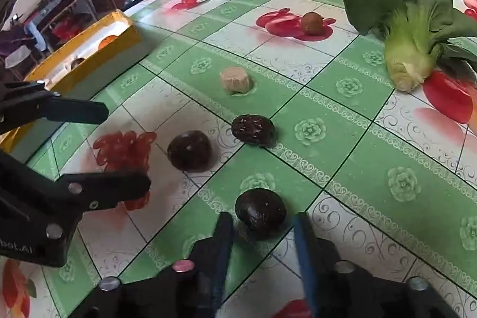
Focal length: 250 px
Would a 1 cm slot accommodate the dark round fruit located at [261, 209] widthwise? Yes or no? No.
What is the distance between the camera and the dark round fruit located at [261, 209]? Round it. 12 cm.
